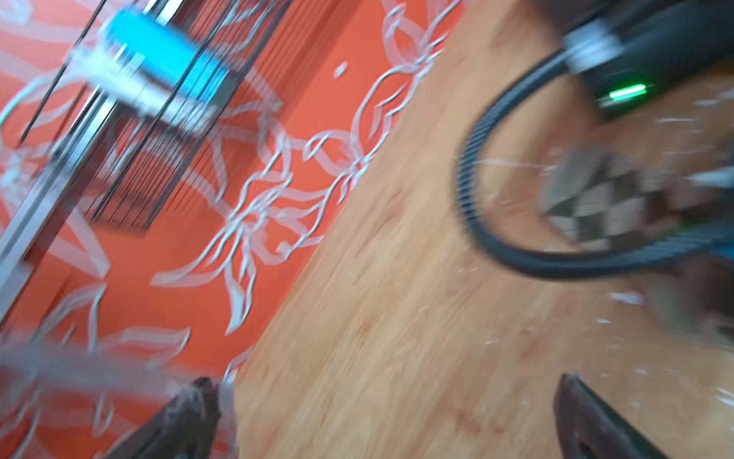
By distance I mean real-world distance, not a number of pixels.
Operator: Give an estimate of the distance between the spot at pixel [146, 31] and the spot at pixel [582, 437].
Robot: Roughly 20.9 inches
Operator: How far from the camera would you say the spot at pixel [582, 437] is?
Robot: Roughly 3.3 inches
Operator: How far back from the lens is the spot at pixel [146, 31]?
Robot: Roughly 15.9 inches
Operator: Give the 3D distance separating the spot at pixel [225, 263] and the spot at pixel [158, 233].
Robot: Roughly 4.7 inches
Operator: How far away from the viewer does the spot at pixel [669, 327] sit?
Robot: Roughly 8.9 inches
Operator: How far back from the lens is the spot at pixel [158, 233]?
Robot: Roughly 22.8 inches
